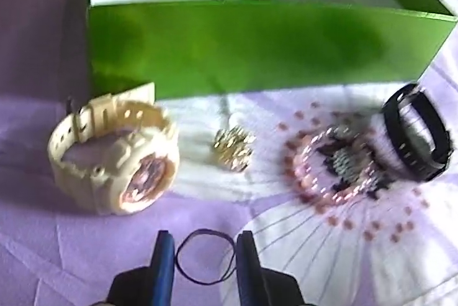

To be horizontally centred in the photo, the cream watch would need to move right.
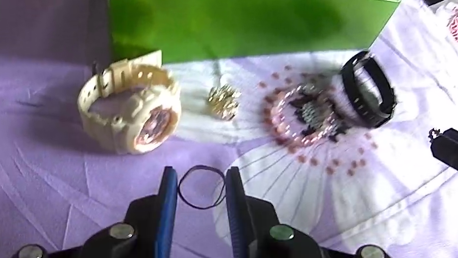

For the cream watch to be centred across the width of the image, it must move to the right.
